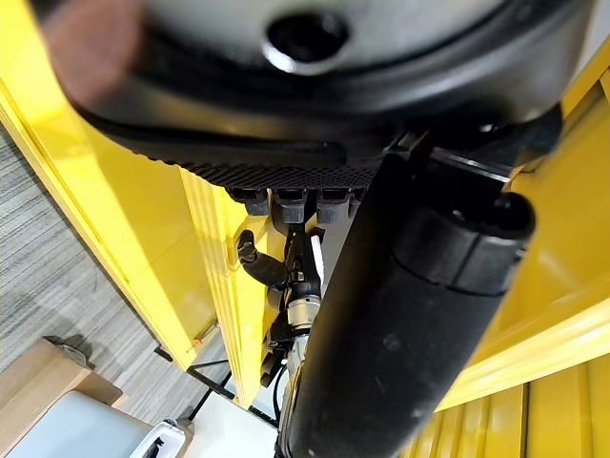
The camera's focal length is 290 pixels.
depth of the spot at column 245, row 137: 6.2 cm
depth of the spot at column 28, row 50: 42.3 cm
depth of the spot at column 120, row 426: 83.0 cm
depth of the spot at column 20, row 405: 77.2 cm
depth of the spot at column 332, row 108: 5.3 cm
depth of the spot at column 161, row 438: 88.9 cm
